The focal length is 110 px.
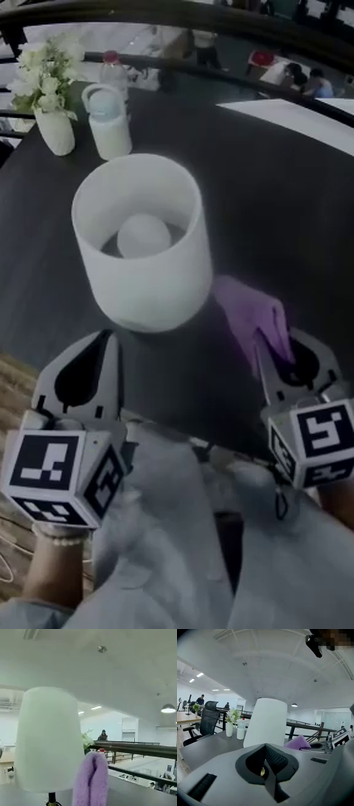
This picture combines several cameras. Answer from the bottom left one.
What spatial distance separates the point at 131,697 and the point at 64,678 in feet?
8.513

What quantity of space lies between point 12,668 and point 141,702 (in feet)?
14.701

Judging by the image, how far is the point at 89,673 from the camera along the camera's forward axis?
3.213 m

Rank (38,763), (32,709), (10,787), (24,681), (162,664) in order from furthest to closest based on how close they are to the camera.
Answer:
(162,664) > (24,681) > (10,787) > (32,709) > (38,763)

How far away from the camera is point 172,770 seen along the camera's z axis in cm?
555.8

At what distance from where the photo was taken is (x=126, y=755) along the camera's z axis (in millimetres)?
4499

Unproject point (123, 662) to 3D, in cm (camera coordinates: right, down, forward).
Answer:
(102.5, -170.2, 335.4)

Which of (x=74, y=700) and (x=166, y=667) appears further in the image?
(x=166, y=667)

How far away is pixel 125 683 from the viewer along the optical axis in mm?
3944

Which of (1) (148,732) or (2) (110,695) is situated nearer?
(2) (110,695)

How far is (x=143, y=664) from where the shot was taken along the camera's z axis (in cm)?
323.4

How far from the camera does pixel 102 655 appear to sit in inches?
128.34

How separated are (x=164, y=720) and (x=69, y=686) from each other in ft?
17.848

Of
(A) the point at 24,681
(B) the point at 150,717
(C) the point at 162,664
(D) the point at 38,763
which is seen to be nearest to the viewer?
(D) the point at 38,763

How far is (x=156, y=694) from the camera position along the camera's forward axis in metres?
4.427

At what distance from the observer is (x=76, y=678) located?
9.917 feet

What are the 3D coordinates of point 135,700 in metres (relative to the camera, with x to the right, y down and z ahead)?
(1.821, -0.744, 4.351)

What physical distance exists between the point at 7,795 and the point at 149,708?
18.680 ft

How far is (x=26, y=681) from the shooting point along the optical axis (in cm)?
236.1

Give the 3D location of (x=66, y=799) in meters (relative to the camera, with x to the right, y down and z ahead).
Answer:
(-0.105, 0.370, 0.408)

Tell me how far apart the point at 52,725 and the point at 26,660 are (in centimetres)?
286.9

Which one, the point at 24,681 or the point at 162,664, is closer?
the point at 24,681

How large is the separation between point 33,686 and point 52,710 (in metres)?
2.647
